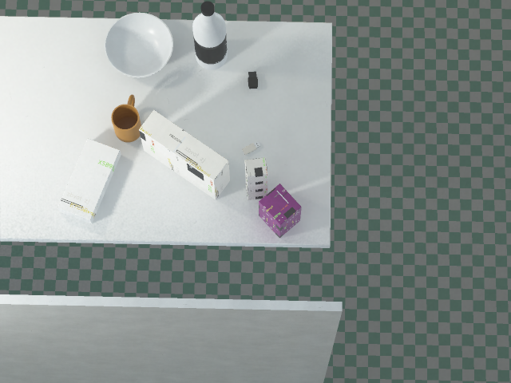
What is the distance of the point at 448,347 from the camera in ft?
14.40

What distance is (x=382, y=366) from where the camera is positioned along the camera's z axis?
14.350ft

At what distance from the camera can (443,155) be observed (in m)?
4.54

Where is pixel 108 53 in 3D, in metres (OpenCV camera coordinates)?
(-0.349, -0.328, 3.728)

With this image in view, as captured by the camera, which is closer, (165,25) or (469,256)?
(165,25)

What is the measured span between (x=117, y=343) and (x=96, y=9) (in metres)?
1.37

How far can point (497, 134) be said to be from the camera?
4.56 meters

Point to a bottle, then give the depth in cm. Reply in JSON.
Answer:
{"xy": [210, 37], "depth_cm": 356.8}

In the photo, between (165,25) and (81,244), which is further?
(81,244)

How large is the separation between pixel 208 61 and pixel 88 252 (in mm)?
976

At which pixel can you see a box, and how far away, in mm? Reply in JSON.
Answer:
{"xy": [279, 211], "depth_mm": 3534}

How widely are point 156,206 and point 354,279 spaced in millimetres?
953

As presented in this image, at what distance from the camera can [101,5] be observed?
4668mm

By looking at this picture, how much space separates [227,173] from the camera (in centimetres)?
360.6

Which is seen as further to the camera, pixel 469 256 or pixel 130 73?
pixel 469 256

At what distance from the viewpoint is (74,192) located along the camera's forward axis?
11.932ft

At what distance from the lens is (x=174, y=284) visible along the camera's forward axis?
4.44 m

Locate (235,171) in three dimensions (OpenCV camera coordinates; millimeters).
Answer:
(-46, -48, 3689)

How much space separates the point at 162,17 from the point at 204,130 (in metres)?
1.02
